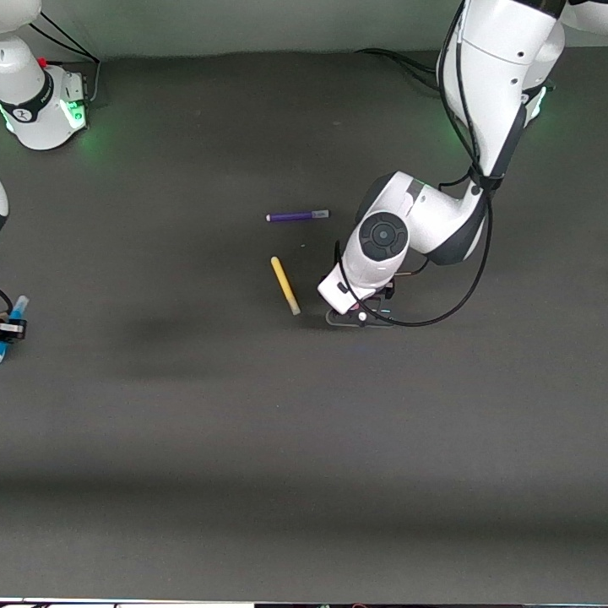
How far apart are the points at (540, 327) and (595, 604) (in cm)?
47.9
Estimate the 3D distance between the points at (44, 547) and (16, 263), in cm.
57.0
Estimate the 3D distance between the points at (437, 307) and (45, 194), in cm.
87.6
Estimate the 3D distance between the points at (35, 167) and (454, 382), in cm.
101.4
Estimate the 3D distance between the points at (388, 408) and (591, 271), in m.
0.504
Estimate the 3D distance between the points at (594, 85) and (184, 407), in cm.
117.1
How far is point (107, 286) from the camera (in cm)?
114.6
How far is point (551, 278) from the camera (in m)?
1.105
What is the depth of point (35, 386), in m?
1.070
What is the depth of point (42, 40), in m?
1.323
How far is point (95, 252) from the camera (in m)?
1.172
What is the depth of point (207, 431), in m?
1.033
